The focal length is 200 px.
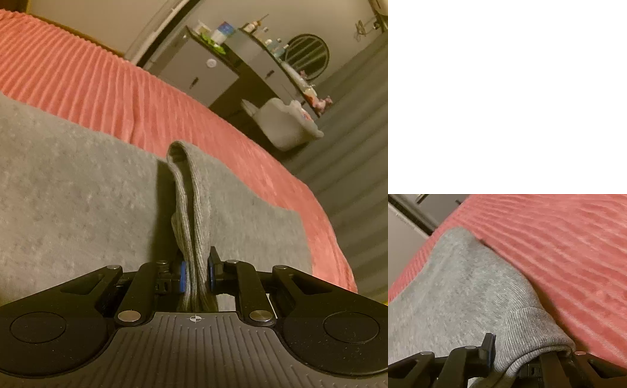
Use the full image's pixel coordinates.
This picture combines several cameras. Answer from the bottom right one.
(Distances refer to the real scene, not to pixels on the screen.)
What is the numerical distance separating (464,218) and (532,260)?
0.28 m

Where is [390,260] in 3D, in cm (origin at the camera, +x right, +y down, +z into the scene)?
(-109.1, -28.9, 166.1)

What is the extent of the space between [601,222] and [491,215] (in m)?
0.22

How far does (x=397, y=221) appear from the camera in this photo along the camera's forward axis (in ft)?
5.08

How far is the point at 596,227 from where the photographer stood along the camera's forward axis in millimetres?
195

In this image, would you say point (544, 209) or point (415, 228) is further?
point (415, 228)

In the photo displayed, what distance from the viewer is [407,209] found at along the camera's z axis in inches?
51.49

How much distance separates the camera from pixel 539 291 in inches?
7.77

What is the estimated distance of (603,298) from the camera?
6.02 inches

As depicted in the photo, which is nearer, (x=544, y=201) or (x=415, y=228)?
(x=544, y=201)

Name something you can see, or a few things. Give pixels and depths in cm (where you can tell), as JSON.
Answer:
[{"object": "grey pants", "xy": [456, 292]}, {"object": "pink bedspread", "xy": [621, 216], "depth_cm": 18.1}]

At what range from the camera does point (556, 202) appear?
0.853 feet

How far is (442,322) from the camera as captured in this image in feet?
0.61

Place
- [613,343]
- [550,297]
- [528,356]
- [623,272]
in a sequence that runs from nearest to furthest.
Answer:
[528,356] < [613,343] < [623,272] < [550,297]

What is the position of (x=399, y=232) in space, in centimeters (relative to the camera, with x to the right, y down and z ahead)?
(-97.7, -53.2, 160.5)

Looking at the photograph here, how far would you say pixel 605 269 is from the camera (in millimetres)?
166

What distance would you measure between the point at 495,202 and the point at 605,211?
0.816 ft

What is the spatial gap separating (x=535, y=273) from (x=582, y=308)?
71 millimetres
